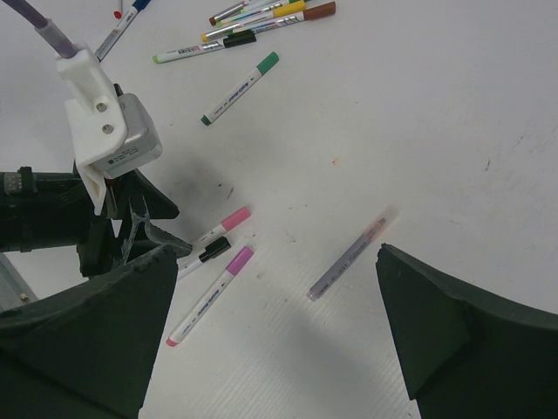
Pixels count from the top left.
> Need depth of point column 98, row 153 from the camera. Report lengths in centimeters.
About 19.7 centimeters.
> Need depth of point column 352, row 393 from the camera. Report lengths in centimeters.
About 29.6 centimeters.
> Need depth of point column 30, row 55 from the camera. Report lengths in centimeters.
About 51.4 centimeters.
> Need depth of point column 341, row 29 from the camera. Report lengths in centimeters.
About 41.5 centimeters.
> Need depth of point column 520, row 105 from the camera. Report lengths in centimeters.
About 34.4 centimeters.
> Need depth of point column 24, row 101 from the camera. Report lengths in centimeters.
About 48.7 centimeters.
